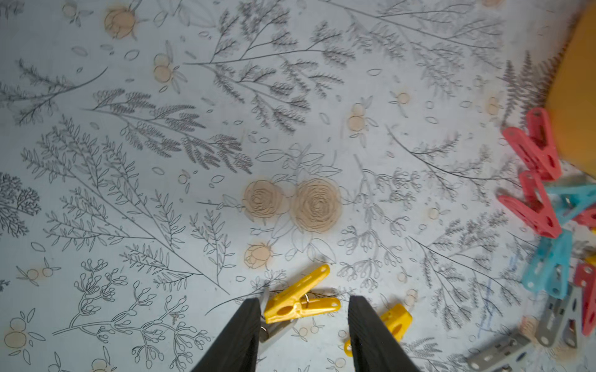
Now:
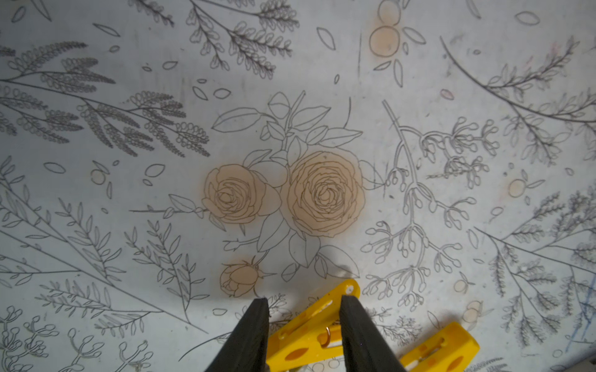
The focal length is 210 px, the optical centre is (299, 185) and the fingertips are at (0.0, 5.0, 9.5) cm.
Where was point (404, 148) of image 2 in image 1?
[365, 182]
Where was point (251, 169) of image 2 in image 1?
[275, 184]
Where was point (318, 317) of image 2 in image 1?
[301, 287]
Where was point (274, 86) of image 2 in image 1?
[294, 139]
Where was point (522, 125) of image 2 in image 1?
[434, 176]
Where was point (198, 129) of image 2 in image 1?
[247, 158]
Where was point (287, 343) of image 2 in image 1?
[279, 302]
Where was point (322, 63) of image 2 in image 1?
[321, 130]
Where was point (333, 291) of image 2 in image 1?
[315, 270]
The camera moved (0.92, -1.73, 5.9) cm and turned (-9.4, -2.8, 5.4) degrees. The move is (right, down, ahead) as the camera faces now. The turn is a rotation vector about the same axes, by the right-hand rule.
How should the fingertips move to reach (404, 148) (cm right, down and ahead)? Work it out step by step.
Match in image 1: (365, 182)
Lens distortion: small
Without the rotation = (365, 182) rotated by (9.4, 2.8, -5.4) degrees = (376, 140)
Disparity in x = 376 - 404 = -28 px
Pixels from centre = 376 - 299 = 77 px
Depth = (focal length × move right - pixels from centre × move ahead) / disparity = (210 × 0.92 - 77 × 5.9) / (-28) = (193.2 - 454.3) / (-28) = -261.1 / (-28) = 9.3 cm
Right of the camera = (x - centre x) × depth / focal length = (404 - 299) × 9.3 / 210 = 4.7 cm
Down from the camera = (y - centre y) × depth / focal length = (148 - 185) × 9.3 / 210 = -1.6 cm
Offset = (right, down, depth) - fingertips = (4.7, -1.6, 9.3) - (0.0, 5.0, 9.5) = (4.7, -6.6, -0.2) cm
Between the fingers? no
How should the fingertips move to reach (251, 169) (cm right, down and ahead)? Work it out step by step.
Match in image 1: (275, 184)
Lens distortion: small
Without the rotation = (275, 184) rotated by (9.4, 2.8, -5.4) degrees = (283, 151)
Disparity in x = 283 - 251 = 32 px
Pixels from centre = 283 - 299 = -16 px
Depth = (focal length × move right - pixels from centre × move ahead) / disparity = (210 × 0.92 - (-16) × 5.9) / 32 = (193.2 - (-94.4)) / 32 = 287.6 / 32 = 9.0 cm
Right of the camera = (x - centre x) × depth / focal length = (251 - 299) × 9.0 / 210 = -2.1 cm
Down from the camera = (y - centre y) × depth / focal length = (169 - 185) × 9.0 / 210 = -0.7 cm
Offset = (right, down, depth) - fingertips = (-2.1, -0.7, 9.0) - (0.0, 5.0, 9.5) = (-2.1, -5.7, -0.5) cm
Between the fingers? no
